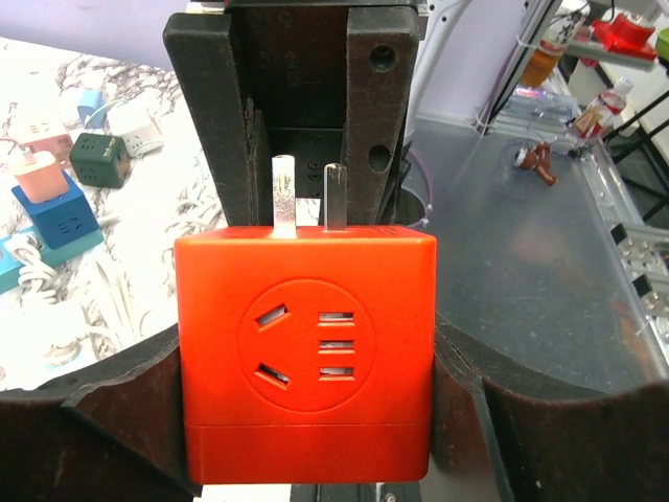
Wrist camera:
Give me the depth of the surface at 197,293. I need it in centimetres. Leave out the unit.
8.9
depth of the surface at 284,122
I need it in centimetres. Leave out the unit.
16.4
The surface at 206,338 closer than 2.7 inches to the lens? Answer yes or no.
No
